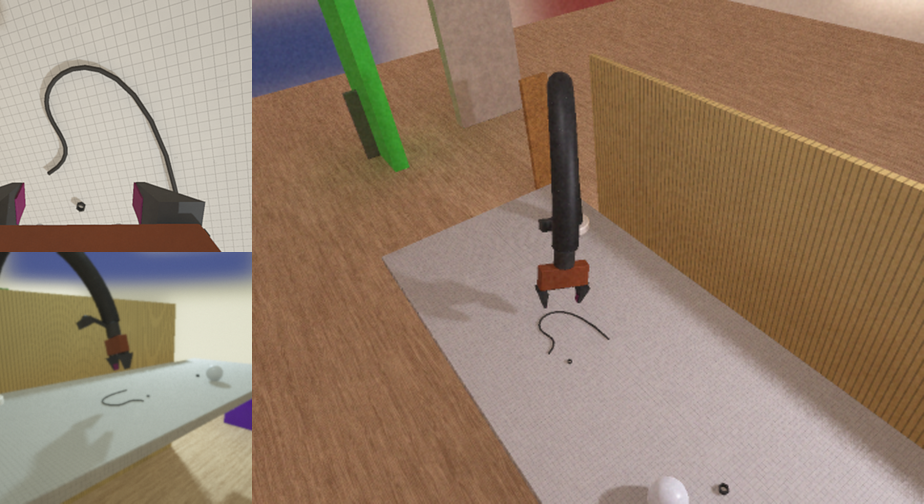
Prompt: Tell me how far into the scene the nut seen at (x=79, y=208) sits, measured from the camera.
Options: 11.8 cm | 7.8 cm | 26.7 cm | 17.7 cm
Response: 26.7 cm

Prompt: How far away from the viewer does pixel (x=90, y=123) sit?
Options: 5.2 cm | 11.0 cm | 23.3 cm
Response: 23.3 cm

Prompt: At what distance from the camera does pixel (x=130, y=169) appear?
Options: 25.0 cm | 50.2 cm
Response: 25.0 cm

